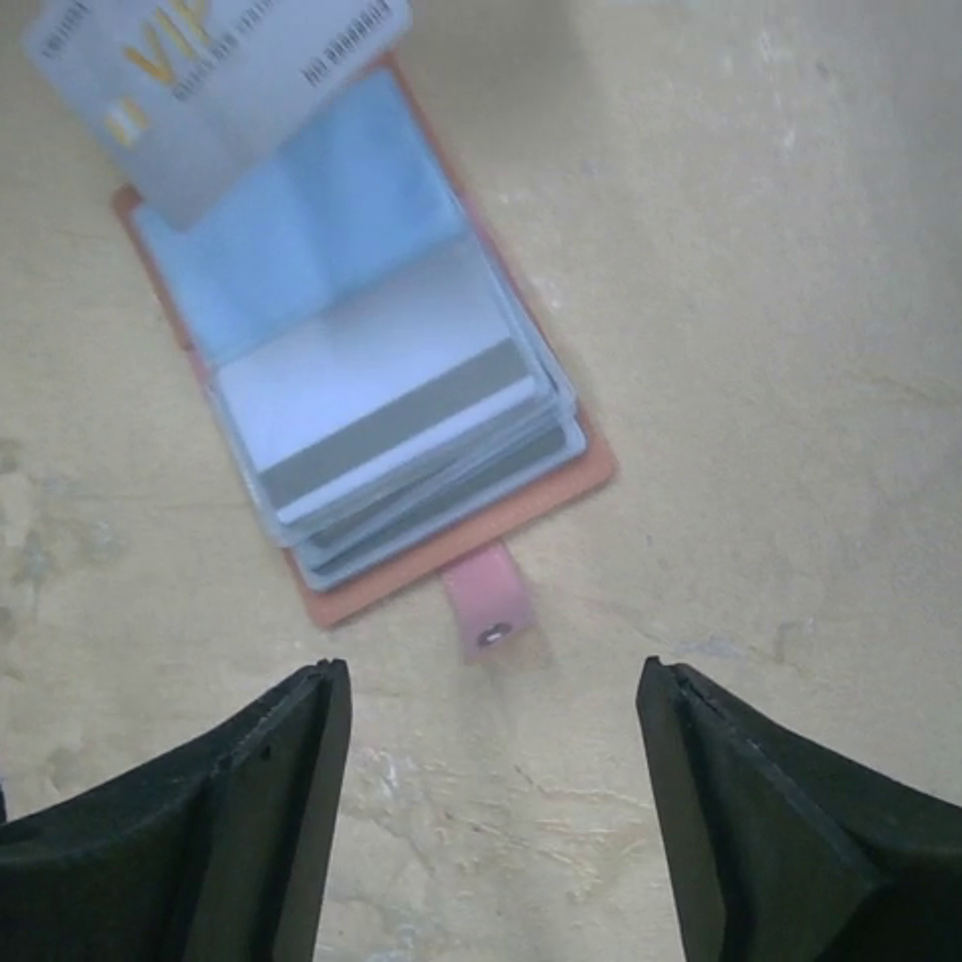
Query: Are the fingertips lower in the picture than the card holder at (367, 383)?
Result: Yes
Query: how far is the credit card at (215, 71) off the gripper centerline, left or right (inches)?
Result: Left by 2.5 inches
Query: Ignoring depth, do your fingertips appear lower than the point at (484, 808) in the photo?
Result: No
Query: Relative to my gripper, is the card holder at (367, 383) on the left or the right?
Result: Left
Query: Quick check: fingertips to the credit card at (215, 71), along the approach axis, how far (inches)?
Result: 4.5 inches
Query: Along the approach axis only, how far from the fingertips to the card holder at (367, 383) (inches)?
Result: 4.6 inches
